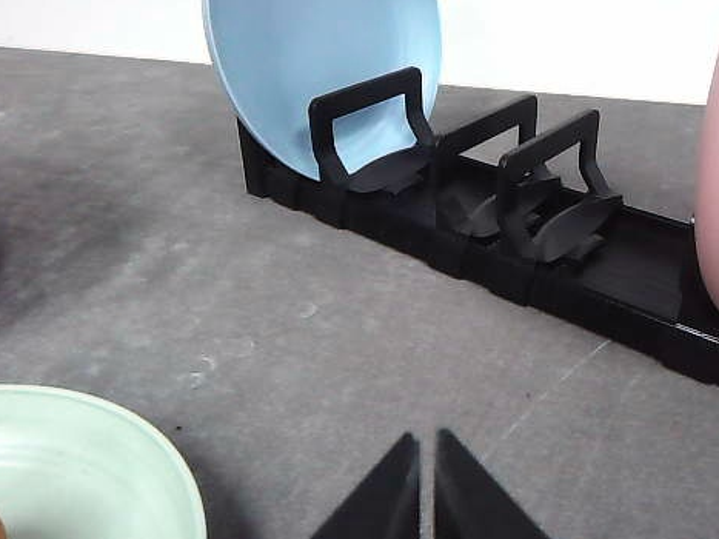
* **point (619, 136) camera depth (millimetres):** 584
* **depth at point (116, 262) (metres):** 0.43
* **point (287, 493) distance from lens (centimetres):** 27
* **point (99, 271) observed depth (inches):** 16
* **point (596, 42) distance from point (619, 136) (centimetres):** 12
